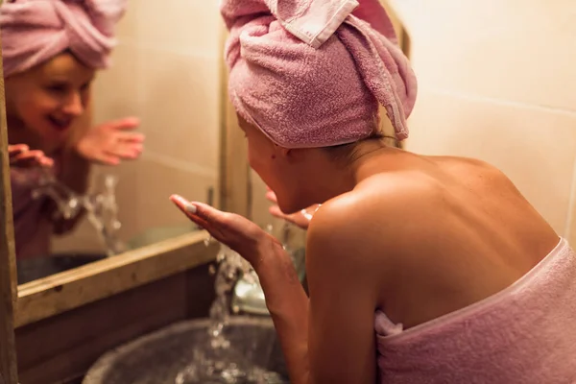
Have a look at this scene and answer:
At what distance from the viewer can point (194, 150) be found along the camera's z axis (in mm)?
1372

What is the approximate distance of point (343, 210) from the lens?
0.67m

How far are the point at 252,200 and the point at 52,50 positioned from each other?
0.44 metres

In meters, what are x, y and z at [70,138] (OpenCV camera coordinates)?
(-0.42, -0.10, 1.26)

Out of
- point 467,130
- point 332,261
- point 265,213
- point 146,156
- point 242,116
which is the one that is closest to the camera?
point 332,261

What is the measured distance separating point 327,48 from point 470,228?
0.83 feet

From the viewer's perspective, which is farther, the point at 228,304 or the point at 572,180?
the point at 228,304

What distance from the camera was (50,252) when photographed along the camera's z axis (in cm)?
121

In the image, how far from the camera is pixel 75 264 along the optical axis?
1.08 meters

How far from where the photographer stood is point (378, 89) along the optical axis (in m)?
0.73

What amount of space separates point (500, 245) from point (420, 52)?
402mm

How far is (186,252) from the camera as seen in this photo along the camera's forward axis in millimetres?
1159

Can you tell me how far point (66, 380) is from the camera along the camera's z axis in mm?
1009

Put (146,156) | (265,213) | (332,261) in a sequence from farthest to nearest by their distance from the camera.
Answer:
(146,156) > (265,213) > (332,261)

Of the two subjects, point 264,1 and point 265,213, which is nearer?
point 264,1

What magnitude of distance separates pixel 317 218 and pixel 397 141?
0.24m

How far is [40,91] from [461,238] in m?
0.77

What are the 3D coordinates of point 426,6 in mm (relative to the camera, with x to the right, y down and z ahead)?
(209, -280, 975)

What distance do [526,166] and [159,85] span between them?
0.80 metres

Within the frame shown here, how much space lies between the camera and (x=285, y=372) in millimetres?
1070

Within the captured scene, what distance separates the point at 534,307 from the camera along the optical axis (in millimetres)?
683

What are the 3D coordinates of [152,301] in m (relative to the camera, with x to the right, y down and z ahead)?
(-0.24, 0.19, 1.13)

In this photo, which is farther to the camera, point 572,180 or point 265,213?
point 265,213
